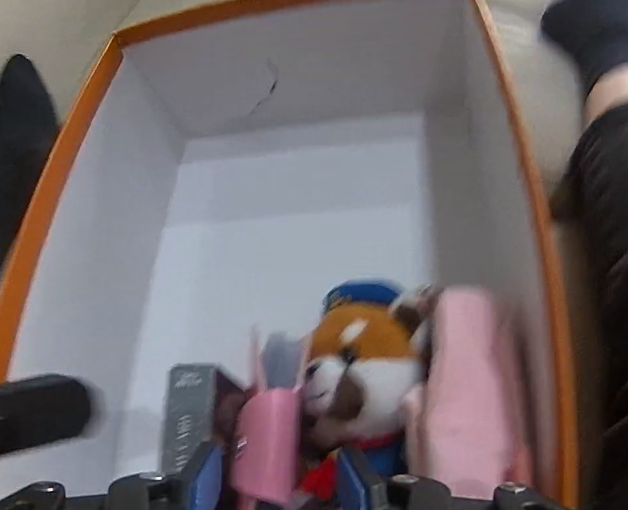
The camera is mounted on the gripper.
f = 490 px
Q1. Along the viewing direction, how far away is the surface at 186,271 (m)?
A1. The camera is separated from the surface at 186,271 by 0.317 m.

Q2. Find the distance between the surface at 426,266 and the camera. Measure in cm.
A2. The surface at 426,266 lies at roughly 27.5 cm from the camera.

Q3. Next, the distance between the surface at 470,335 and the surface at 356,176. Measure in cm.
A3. The actual distance between the surface at 470,335 and the surface at 356,176 is close to 16.1 cm.

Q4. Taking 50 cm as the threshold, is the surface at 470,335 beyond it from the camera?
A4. Nope.

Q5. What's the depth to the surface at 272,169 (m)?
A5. From the lens, the surface at 272,169 is about 0.342 m away.

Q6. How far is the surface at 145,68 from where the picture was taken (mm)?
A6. From where the picture was taken, the surface at 145,68 is about 309 mm away.

